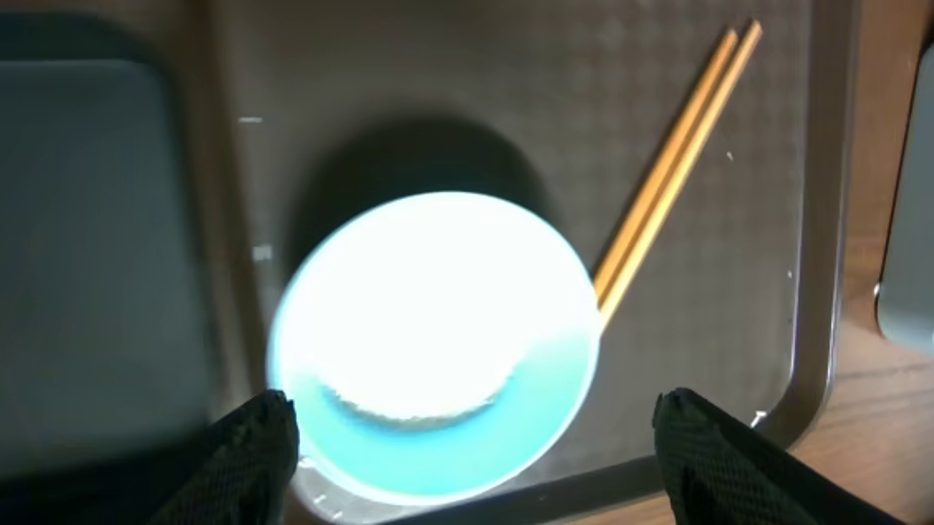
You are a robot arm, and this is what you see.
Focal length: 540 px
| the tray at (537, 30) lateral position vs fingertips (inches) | right: 1.1 |
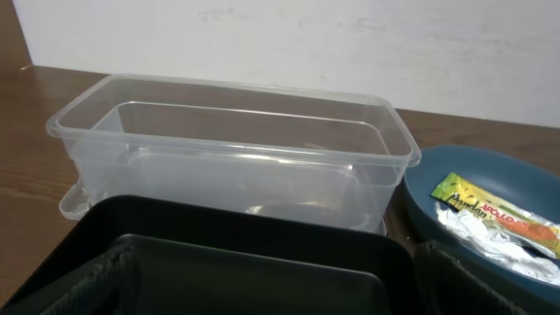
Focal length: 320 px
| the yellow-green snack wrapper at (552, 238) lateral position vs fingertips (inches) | right: 10.9 |
